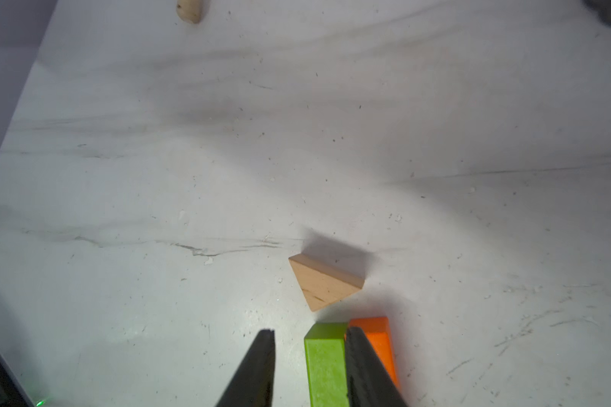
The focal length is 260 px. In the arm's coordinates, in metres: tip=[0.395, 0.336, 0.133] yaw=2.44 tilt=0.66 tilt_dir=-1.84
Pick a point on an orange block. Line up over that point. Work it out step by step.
Orange block: at (376, 327)
Spot straight below the gripper: (347, 291)
Error right in the image ≈ 0.019 m
Error up in the image ≈ -0.024 m
Image right, in the arm's axes = (cos(yaw), sin(yaw)) = (cos(2.44), sin(2.44)) = (-0.764, 0.645)
Image up, in the arm's axes = (-sin(yaw), cos(yaw)) = (-0.645, -0.764)
Move = error right * image right + error up * image up = 0.019 * (-0.764, 0.645) + (-0.024) * (-0.645, -0.764) = (0.001, 0.031) m
Goal = tip + move = (0.395, 0.336) + (0.001, 0.031) = (0.396, 0.367) m
Distance to move = sqrt(0.001^2 + 0.031^2) = 0.031 m
Already lined up (within 0.02 m)? 0.031 >= 0.02, so no
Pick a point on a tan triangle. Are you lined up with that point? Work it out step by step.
Tan triangle: at (328, 284)
Spot straight below the gripper: (347, 291)
Error right in the image ≈ -0.014 m
Error up in the image ≈ 0.003 m
Image right, in the arm's axes = (cos(yaw), sin(yaw)) = (cos(2.44), sin(2.44)) = (-0.764, 0.645)
Image up, in the arm's axes = (-sin(yaw), cos(yaw)) = (-0.645, -0.764)
Move = error right * image right + error up * image up = -0.014 * (-0.764, 0.645) + 0.003 * (-0.645, -0.764) = (0.009, -0.011) m
Goal = tip + move = (0.395, 0.336) + (0.009, -0.011) = (0.404, 0.325) m
Distance to move = sqrt(0.009^2 + (-0.011)^2) = 0.014 m
Lined up (within 0.02 m)? 0.014 < 0.02, so yes
